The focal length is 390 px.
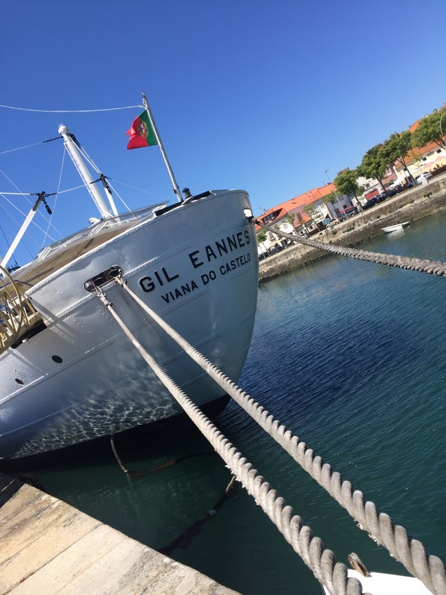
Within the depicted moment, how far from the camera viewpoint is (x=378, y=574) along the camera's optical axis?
3584mm

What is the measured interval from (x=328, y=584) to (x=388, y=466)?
524 centimetres

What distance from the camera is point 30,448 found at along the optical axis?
34.8 ft

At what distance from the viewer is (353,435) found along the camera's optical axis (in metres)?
7.72

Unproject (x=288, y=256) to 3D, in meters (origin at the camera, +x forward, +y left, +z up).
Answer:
(52.78, -8.81, 5.49)

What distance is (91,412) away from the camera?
29.5 feet

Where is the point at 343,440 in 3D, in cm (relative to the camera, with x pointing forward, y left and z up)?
(769, -236, -282)

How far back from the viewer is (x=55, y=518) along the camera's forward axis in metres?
6.17

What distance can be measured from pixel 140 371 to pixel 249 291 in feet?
10.9

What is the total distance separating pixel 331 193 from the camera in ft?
252

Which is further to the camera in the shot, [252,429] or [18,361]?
[252,429]

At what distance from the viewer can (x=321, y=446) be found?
776 cm

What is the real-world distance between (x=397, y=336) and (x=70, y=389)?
376 inches

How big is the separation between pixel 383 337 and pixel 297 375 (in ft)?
9.96

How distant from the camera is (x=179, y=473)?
8688 millimetres

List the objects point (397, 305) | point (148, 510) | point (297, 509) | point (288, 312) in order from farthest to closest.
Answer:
point (288, 312)
point (397, 305)
point (148, 510)
point (297, 509)

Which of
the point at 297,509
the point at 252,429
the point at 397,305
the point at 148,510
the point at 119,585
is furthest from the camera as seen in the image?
the point at 397,305

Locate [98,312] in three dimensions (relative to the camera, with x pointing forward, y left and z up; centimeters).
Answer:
(782, 250, -29)

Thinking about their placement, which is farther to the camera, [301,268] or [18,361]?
[301,268]

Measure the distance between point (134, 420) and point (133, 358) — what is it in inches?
77.7

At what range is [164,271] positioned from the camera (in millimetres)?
8008

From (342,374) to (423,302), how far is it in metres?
5.27

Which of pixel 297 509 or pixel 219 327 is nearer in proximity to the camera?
pixel 297 509
